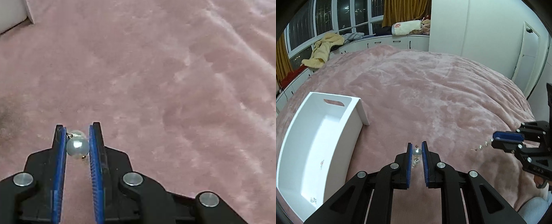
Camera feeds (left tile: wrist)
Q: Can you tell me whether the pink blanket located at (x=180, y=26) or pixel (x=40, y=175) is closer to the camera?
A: pixel (x=40, y=175)
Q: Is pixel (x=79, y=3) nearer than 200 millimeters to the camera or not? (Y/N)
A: N
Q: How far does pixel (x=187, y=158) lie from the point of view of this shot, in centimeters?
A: roughly 22.2 centimeters
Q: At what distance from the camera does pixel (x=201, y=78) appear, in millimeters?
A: roughly 277 millimeters
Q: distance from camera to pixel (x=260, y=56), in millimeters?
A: roughly 294 millimeters
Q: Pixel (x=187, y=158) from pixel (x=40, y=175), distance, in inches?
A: roughly 6.3 inches
